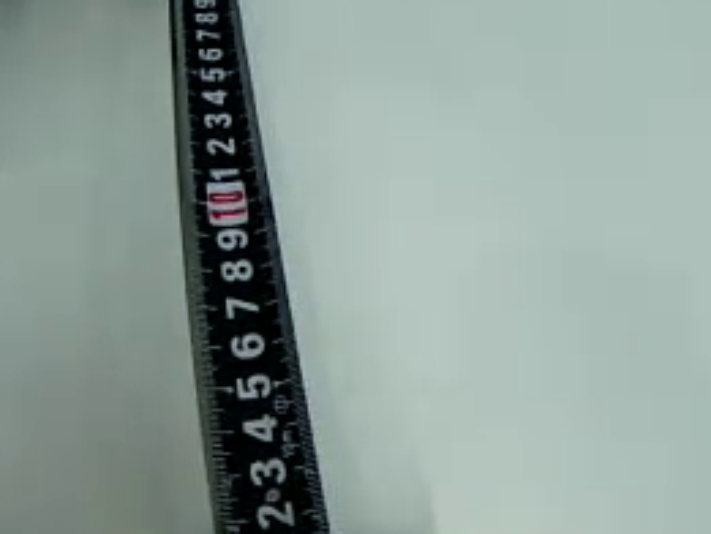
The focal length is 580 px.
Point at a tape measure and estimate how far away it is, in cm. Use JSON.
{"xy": [273, 527], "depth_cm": 11.7}
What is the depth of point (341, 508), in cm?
13.3
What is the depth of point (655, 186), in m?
0.168
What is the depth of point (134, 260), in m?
0.159
